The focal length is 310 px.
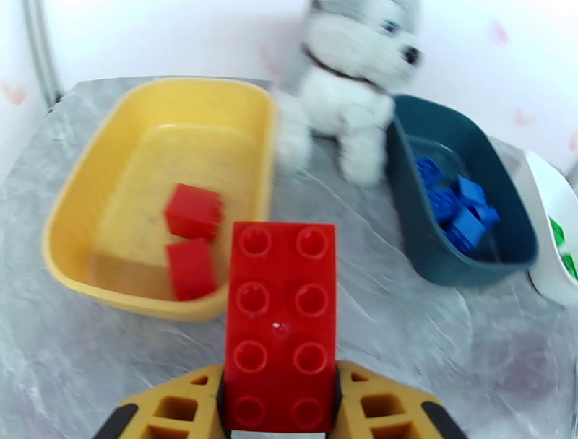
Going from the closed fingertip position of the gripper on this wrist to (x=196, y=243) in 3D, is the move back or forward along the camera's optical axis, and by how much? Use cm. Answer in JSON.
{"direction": "forward", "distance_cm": 12.6}

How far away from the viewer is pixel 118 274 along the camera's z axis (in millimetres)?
226

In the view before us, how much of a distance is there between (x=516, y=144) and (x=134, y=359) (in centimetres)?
71.7

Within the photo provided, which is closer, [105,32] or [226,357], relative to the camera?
[226,357]

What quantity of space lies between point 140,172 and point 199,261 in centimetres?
14.2

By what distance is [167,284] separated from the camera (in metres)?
0.229

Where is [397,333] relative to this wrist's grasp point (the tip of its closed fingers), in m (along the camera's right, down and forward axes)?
(0.097, 0.043, 0.142)

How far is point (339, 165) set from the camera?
321 millimetres

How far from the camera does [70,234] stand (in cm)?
19.8

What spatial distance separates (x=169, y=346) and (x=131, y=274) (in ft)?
0.225

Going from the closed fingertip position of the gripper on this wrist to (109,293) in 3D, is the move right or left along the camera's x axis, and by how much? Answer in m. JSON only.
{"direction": "left", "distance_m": 0.103}

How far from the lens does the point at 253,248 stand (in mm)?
87

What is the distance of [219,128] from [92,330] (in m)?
0.250

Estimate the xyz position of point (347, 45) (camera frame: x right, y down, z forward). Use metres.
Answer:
(0.050, -0.135, 0.194)

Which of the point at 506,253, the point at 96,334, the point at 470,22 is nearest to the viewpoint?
the point at 96,334

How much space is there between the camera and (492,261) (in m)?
0.284

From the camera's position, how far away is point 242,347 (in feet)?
0.247

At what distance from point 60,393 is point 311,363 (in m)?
0.224

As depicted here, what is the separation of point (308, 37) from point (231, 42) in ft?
0.694

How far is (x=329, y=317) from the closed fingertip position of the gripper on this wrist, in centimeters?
2.8

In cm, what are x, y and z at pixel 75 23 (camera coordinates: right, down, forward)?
(-32.6, -32.2, 30.2)

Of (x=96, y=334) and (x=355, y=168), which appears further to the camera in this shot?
(x=355, y=168)

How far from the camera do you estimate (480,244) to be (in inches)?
11.63

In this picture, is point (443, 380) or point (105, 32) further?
point (105, 32)

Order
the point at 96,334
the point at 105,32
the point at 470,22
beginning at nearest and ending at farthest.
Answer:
the point at 96,334 → the point at 470,22 → the point at 105,32

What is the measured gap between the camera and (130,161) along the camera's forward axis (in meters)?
0.292

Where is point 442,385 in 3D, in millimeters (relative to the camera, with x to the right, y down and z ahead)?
(141, 139, 206)
